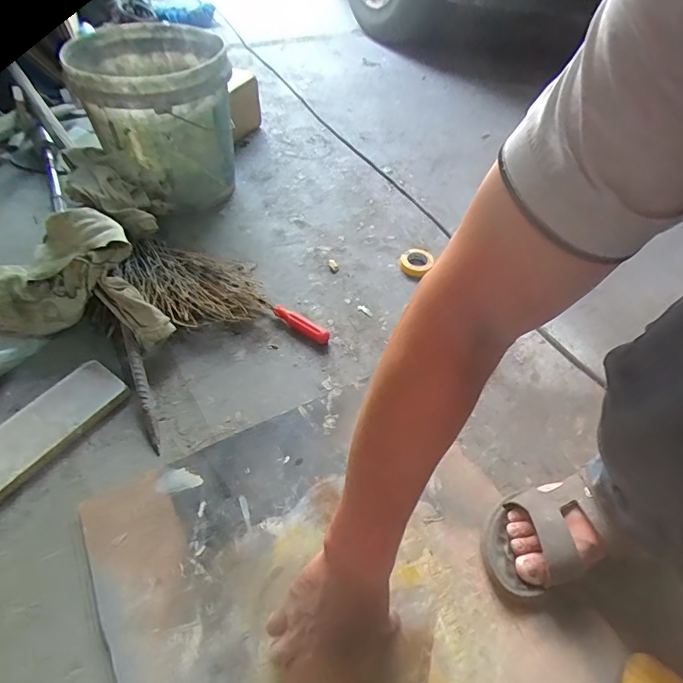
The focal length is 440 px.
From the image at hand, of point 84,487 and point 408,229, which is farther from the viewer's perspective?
point 408,229

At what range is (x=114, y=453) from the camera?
0.560 meters

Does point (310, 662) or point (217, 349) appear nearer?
point (310, 662)

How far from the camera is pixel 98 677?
1.381ft

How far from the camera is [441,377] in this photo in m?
0.309

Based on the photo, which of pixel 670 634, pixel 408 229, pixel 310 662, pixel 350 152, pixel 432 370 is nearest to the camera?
pixel 432 370

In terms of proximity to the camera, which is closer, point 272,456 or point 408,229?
point 272,456

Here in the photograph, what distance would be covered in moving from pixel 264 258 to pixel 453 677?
26.07 inches

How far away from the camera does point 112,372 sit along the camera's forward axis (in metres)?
0.615

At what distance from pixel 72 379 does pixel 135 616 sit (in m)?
0.319

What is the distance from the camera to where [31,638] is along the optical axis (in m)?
0.437

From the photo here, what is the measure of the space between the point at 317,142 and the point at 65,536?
3.197 ft

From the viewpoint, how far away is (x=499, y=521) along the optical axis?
504 mm

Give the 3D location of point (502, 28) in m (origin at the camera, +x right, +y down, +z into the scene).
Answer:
(0.512, -0.996, 1.411)

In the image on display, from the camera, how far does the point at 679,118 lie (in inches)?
7.43

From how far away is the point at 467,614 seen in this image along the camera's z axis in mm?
456

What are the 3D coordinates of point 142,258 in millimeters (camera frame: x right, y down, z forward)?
(-320, -133, 713)

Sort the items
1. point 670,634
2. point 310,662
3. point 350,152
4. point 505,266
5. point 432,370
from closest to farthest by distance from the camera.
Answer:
point 505,266 → point 432,370 → point 310,662 → point 670,634 → point 350,152

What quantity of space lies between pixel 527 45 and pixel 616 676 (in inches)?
65.56

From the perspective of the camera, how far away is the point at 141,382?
0.609m

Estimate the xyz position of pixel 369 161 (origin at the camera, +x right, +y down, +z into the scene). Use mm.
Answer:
(66, -425, 1049)

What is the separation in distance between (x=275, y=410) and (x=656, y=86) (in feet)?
1.691

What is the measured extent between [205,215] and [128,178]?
0.163m
